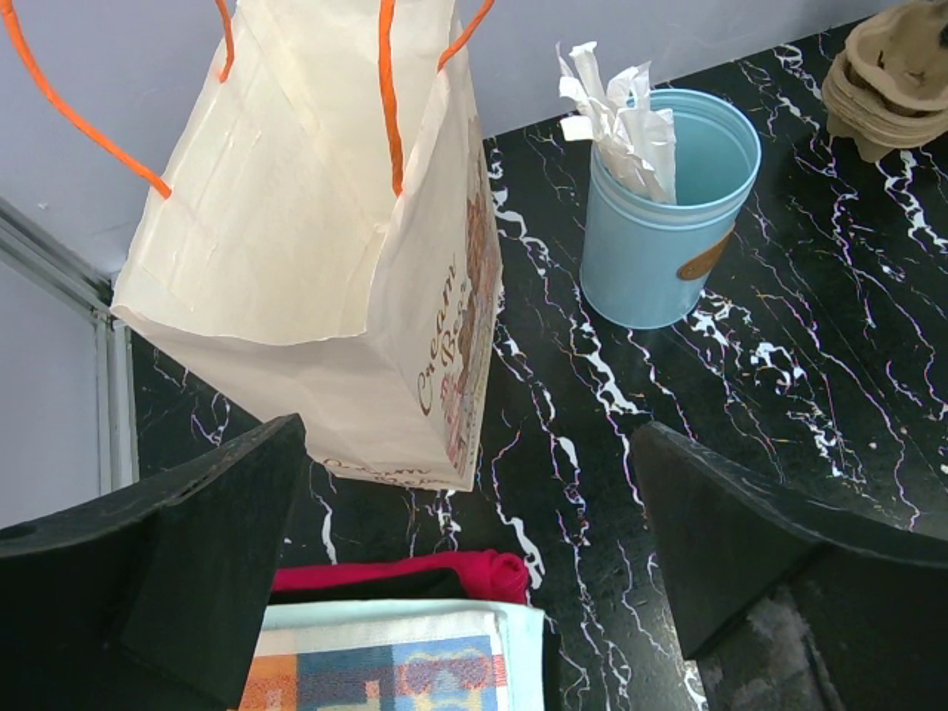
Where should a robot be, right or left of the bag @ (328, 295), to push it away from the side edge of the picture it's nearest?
left

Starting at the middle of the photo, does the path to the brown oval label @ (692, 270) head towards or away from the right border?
towards

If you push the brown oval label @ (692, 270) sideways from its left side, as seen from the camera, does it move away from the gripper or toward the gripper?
away from the gripper

